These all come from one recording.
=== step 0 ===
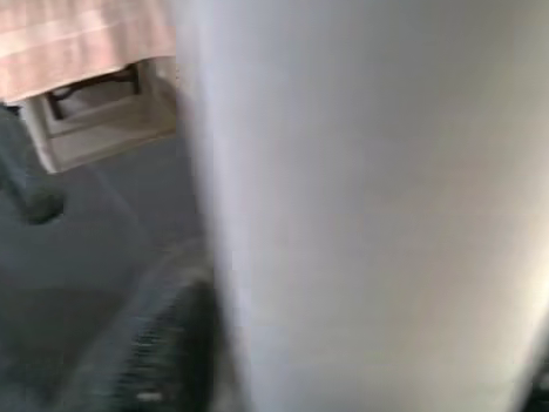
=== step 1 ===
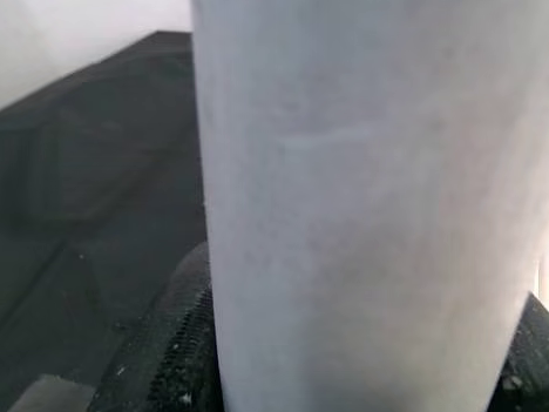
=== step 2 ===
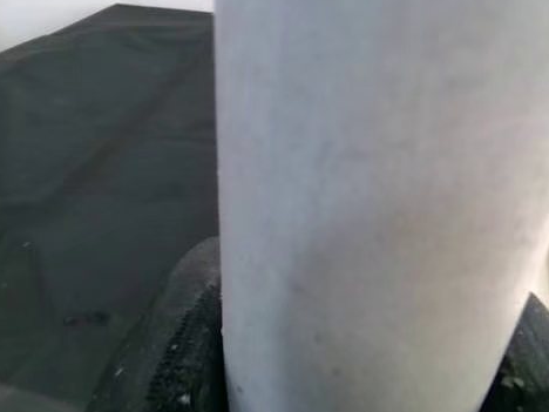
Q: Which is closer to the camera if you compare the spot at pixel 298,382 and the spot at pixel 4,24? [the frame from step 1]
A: spot at pixel 298,382
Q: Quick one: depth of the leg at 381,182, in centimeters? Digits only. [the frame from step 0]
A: 4.9
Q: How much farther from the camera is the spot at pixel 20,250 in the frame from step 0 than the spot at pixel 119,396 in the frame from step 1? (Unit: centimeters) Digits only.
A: 20.8
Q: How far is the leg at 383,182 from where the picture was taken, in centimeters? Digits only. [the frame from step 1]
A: 5.2
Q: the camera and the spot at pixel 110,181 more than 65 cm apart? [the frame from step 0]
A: No
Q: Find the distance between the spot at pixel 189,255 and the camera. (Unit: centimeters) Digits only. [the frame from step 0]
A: 8.0
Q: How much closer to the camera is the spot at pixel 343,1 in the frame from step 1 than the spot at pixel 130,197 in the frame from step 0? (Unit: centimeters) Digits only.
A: 25.8
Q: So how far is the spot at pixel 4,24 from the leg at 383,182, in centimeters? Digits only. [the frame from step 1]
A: 98.1
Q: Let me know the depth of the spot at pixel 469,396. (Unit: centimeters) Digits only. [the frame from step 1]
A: 5.8
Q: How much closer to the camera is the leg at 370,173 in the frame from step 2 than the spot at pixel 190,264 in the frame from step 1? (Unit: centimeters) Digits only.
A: 2.8
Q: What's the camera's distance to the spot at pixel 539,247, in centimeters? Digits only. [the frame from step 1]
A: 5.7
